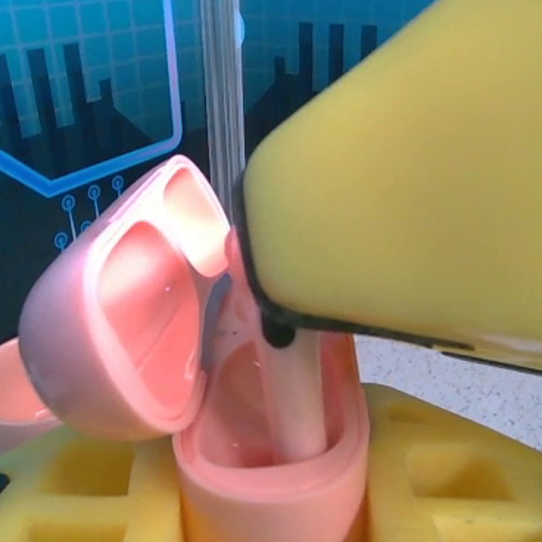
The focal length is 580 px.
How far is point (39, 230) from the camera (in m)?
0.62
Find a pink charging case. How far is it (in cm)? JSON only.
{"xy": [150, 259], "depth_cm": 7.6}
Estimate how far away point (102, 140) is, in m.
0.67
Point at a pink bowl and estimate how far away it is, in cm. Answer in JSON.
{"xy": [8, 427], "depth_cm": 39.8}
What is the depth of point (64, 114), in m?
0.62
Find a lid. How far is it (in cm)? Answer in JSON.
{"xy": [131, 383], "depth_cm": 5.5}
